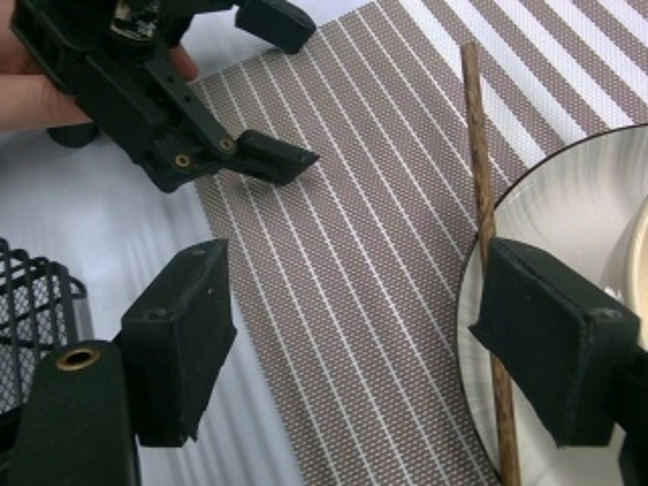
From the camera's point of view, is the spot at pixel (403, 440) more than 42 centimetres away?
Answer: No.
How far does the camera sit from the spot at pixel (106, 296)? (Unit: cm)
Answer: Estimated at 21.7 centimetres.
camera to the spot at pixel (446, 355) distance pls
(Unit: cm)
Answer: Maybe 18.4 centimetres.
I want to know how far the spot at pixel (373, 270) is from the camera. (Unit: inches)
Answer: About 8.0 inches from the camera.
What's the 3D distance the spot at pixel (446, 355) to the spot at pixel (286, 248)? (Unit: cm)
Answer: Close to 8.7 centimetres.
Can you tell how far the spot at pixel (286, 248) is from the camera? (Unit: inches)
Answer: Its depth is about 8.4 inches.
